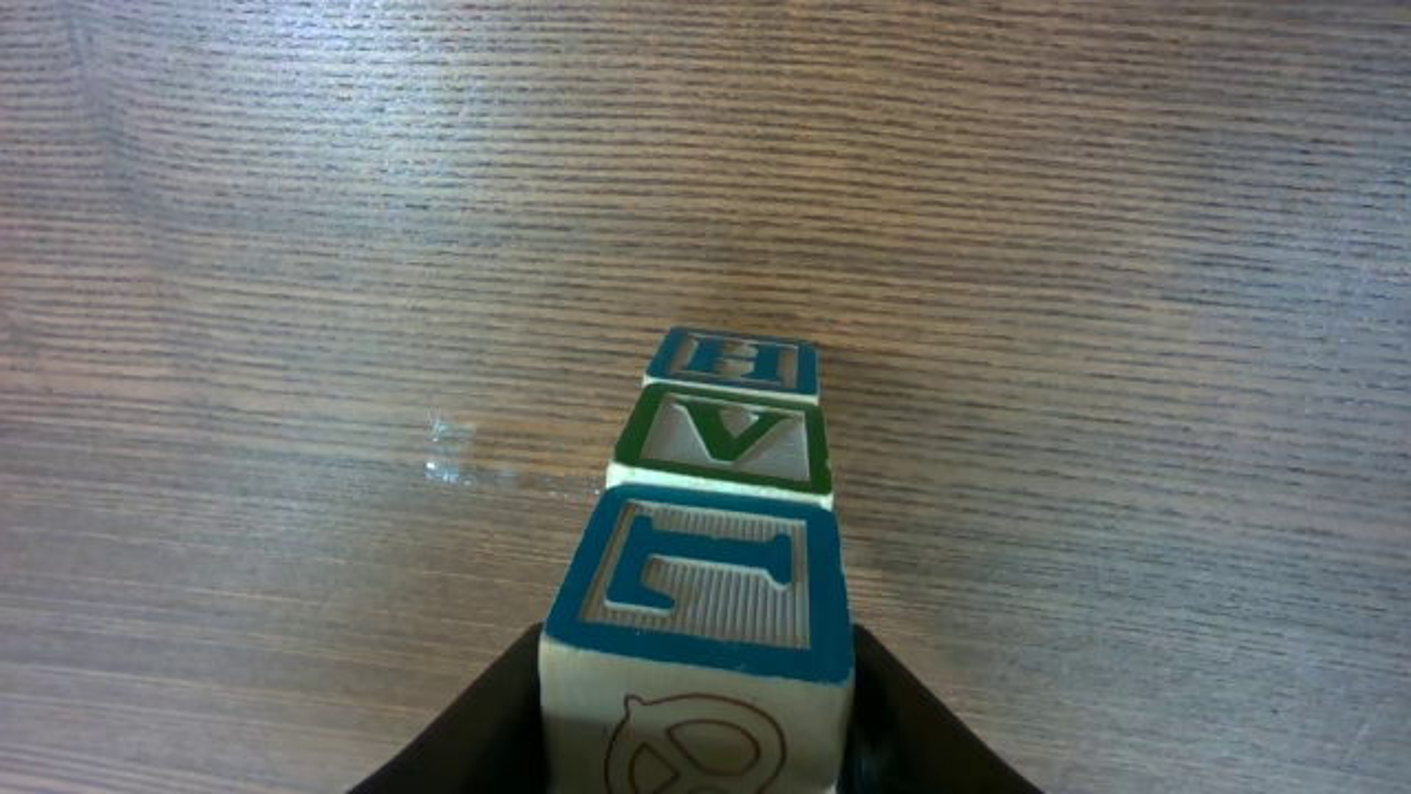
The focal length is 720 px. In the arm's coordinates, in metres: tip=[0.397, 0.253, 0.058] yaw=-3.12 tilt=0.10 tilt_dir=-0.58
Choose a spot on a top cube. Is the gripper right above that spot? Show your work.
Top cube: pixel (757, 365)
Spot straight below the gripper: (726, 444)
Gap right in the image ≈ 0.007 m
Gap up in the image ≈ 0.026 m
Image right, in the arm's axes = (cos(yaw), sin(yaw)) = (cos(-3.12), sin(-3.12)) = (-1.000, -0.022)
Image up, in the arm's axes = (-sin(yaw), cos(yaw)) = (0.022, -1.000)
Move = gap right × image right + gap up × image up = 0.007 × (-1.000, -0.022) + 0.026 × (0.022, -1.000) = (-0.006, -0.026) m
Goal = tip + move = (0.397, 0.253) + (-0.006, -0.026) = (0.391, 0.227) m
Length of the move = √((-0.006)² + (-0.026)²) = 0.027 m
Lined up (within 0.02 m)? 0.027 ≥ 0.02, so no
